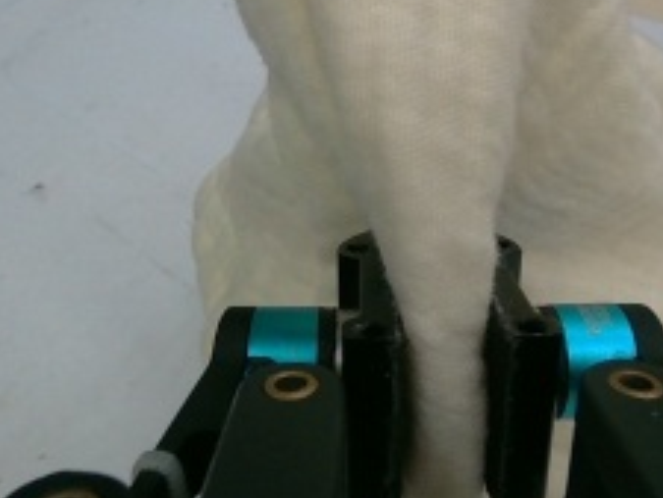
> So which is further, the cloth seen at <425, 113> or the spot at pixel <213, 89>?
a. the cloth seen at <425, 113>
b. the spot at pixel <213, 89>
b
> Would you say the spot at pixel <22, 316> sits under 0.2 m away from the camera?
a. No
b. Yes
a
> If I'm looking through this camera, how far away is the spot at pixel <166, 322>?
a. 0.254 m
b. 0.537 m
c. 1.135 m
a
